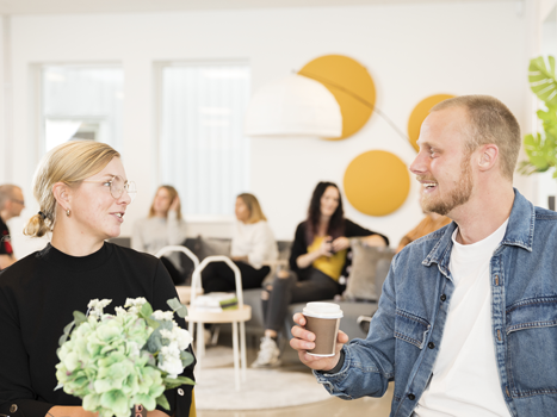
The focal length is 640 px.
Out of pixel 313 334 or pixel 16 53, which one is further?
pixel 16 53

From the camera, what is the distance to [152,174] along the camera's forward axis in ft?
21.6

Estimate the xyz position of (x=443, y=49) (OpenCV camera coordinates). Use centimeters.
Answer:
(156, -151, 610)

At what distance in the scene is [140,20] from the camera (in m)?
6.45

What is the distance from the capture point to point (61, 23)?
6.53 m

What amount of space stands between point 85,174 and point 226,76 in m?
5.11

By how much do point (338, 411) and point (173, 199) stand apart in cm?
286

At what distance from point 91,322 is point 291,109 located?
10.5ft

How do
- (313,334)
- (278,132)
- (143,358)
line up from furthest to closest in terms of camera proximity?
(278,132) → (313,334) → (143,358)

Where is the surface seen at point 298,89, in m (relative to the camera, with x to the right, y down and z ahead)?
(0.13, -0.78, 4.16)

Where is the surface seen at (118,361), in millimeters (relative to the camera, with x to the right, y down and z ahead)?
(-251, 241, 988)

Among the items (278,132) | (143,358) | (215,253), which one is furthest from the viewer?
(215,253)

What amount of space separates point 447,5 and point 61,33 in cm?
389

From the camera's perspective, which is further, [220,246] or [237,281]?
[220,246]

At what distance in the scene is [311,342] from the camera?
1.33m

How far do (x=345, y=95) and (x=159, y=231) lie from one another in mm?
2215

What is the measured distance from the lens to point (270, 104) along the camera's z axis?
4.15 metres

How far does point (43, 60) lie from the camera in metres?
6.57

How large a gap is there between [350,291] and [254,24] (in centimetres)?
301

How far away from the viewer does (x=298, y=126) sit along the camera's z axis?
4.11 m

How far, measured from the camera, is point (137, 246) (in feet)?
19.4

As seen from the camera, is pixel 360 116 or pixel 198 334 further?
pixel 360 116

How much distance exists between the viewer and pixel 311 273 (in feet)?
16.5
